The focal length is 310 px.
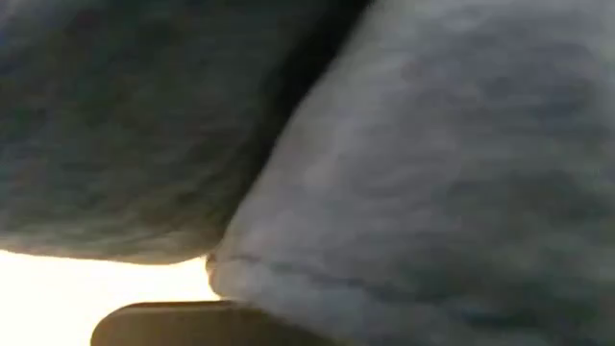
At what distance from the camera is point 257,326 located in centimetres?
3.5
